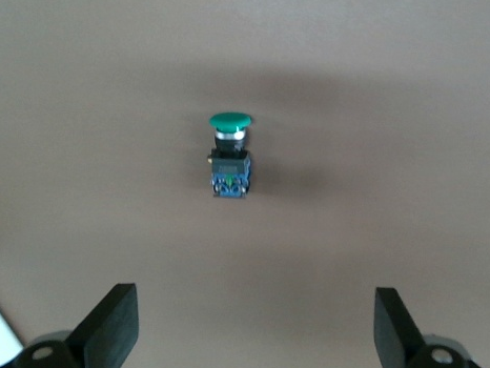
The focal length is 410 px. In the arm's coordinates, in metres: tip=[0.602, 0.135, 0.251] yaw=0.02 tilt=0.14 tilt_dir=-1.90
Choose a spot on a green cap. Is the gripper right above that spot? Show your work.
Green cap: at (228, 121)
Spot straight below the gripper: (285, 146)
Offset right in the picture: about -0.050 m
Offset up in the picture: about 0.031 m
Picture right, in the arm's axes = (cos(yaw), sin(yaw)) = (cos(0.02), sin(0.02)) = (1.000, 0.020)
Picture up, in the arm's axes = (-sin(yaw), cos(yaw)) = (-0.020, 1.000)
Move = offset right * picture right + offset up * picture up = -0.050 * (1.000, 0.020) + 0.031 * (-0.020, 1.000) = (-0.051, 0.030) m
Target = tip + move = (0.602, 0.135) + (-0.051, 0.030) = (0.551, 0.165) m
Distance to move = sqrt((-0.051)^2 + 0.030^2) = 0.059 m
Lined up (within 0.02 m)? 0.059 >= 0.02, so no
